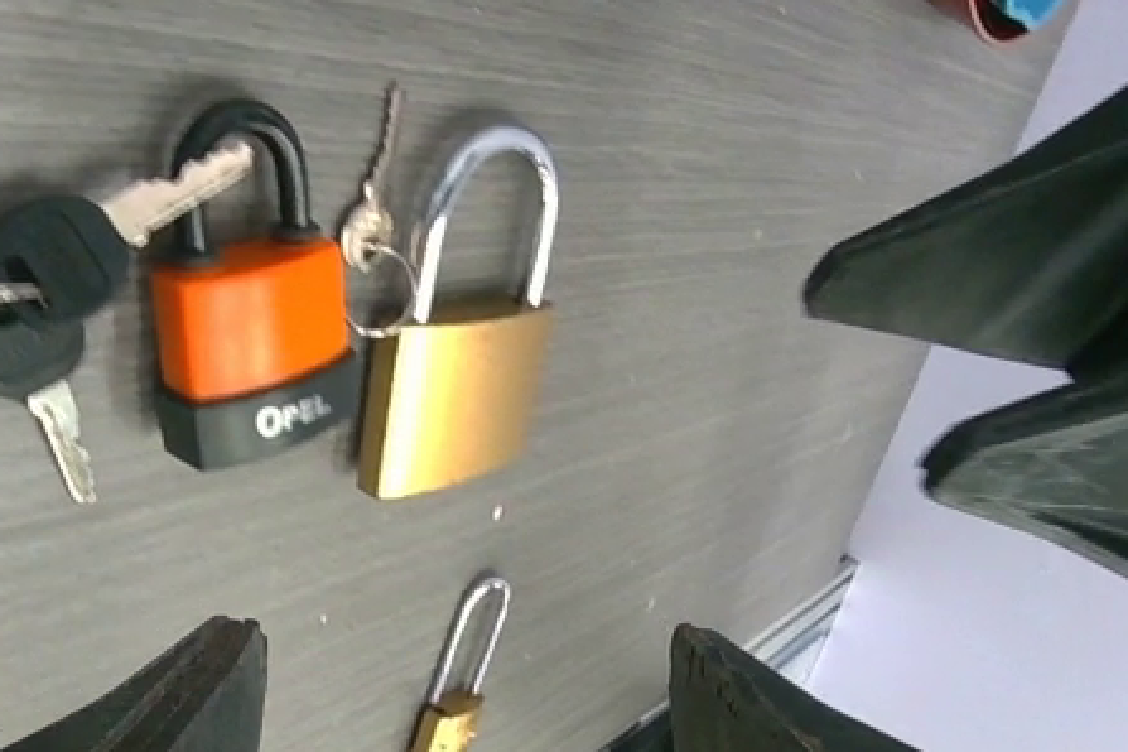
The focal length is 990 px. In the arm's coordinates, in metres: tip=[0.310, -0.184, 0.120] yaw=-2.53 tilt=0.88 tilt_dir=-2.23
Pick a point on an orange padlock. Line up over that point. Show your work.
Orange padlock: pixel (246, 346)
Where the gripper would land: (81, 398)
Error right in the image ≈ 0.028 m
Error up in the image ≈ 0.008 m
Image right, in the arm's axes = (cos(yaw), sin(yaw)) = (cos(-2.53), sin(-2.53)) = (-0.819, -0.574)
Image up, in the arm's axes = (-sin(yaw), cos(yaw)) = (0.574, -0.819)
Move = error right × image right + error up × image up = 0.028 × (-0.819, -0.574) + 0.008 × (0.574, -0.819) = (-0.018, -0.023) m
New position = tip + move = (0.310, -0.184) + (-0.018, -0.023) = (0.292, -0.207) m
Distance to move = √((-0.018)² + (-0.023)²) = 0.029 m
Lined up before moving (within 0.02 m)? 0.029 ≥ 0.02, so no
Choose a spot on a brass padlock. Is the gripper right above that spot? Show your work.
Brass padlock: pixel (450, 397)
Where the gripper would land: (81, 398)
Error right in the image ≈ 0.094 m
Error up in the image ≈ -0.035 m
Image right, in the arm's axes = (cos(yaw), sin(yaw)) = (cos(-2.53), sin(-2.53)) = (-0.819, -0.574)
Image up, in the arm's axes = (-sin(yaw), cos(yaw)) = (0.574, -0.819)
Move = error right × image right + error up × image up = 0.094 × (-0.819, -0.574) + (-0.035) × (0.574, -0.819) = (-0.097, -0.025) m
New position = tip + move = (0.310, -0.184) + (-0.097, -0.025) = (0.213, -0.209) m
Distance to move = √((-0.097)² + (-0.025)²) = 0.100 m
Lined up (within 0.02 m)? 0.100 ≥ 0.02, so no
